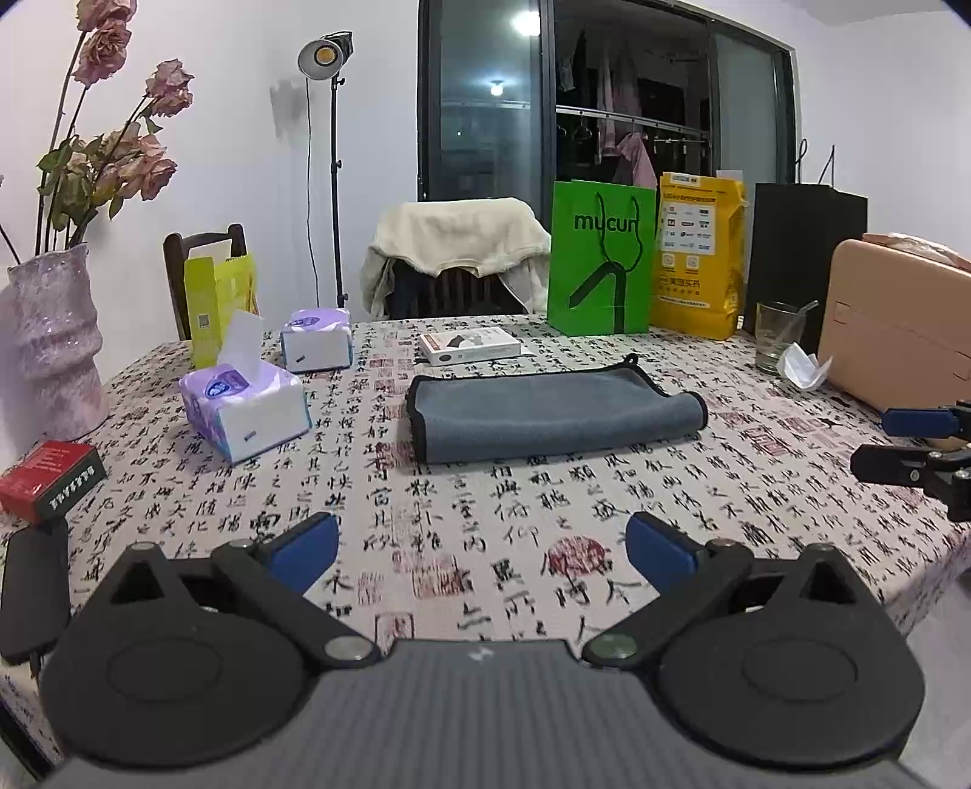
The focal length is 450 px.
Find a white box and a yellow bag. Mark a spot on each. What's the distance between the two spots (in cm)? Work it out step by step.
White box: at (466, 346), depth ≈ 63.9 cm
Yellow bag: at (699, 261), depth ≈ 73.5 cm
Gap in the image plane ≈ 45.6 cm
Depth gap = 73.5 − 63.9 = 9.6 cm
Total distance = √(gap in the image plane² + depth gap²) = √(45.6² + 9.6²) = 46.6 cm
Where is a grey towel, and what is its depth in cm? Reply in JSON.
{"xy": [440, 420], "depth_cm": 38.9}
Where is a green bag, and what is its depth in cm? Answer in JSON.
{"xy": [601, 258], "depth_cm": 72.8}
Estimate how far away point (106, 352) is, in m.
0.60
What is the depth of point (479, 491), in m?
0.36
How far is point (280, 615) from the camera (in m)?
0.07
